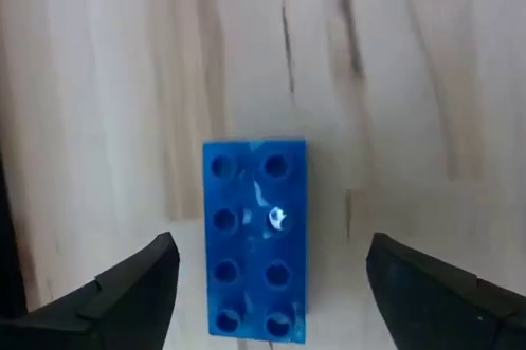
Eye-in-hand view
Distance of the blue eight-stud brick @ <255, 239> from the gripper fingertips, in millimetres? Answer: 7
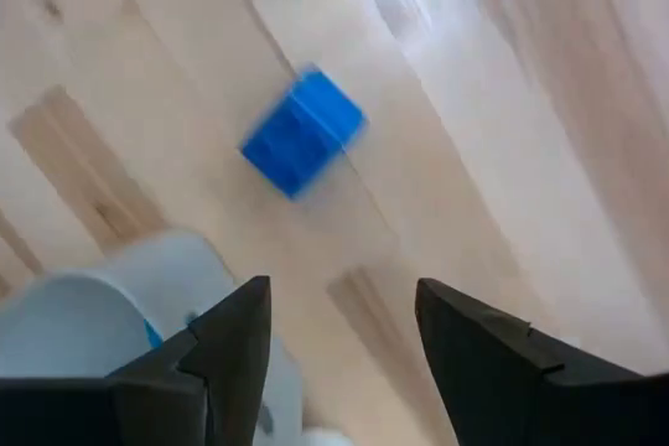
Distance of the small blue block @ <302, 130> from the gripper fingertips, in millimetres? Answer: 80
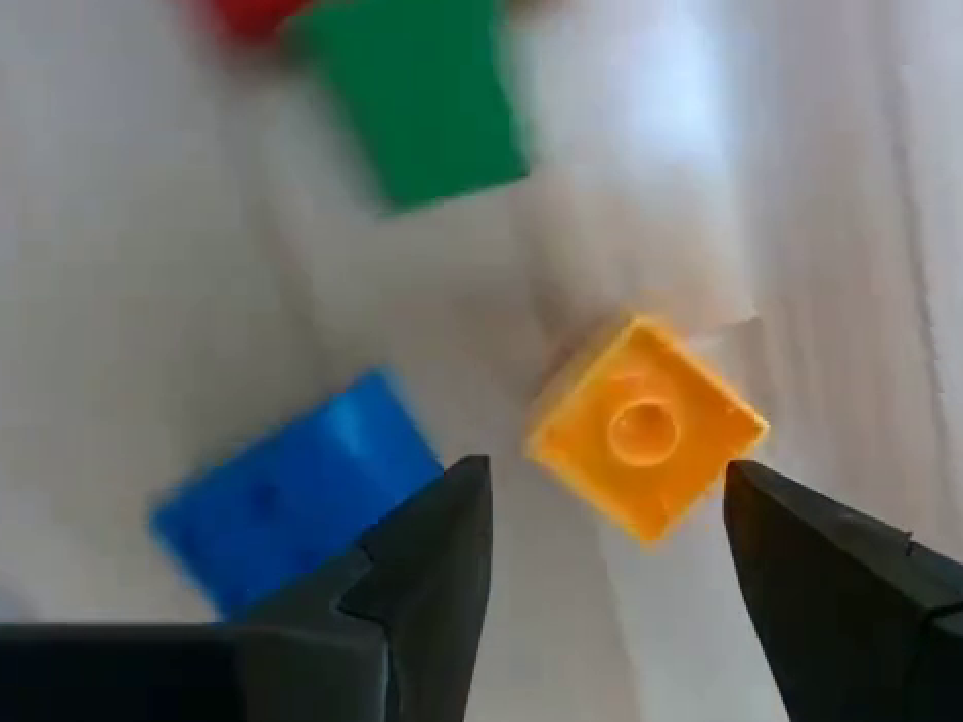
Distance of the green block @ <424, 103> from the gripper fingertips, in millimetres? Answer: 72
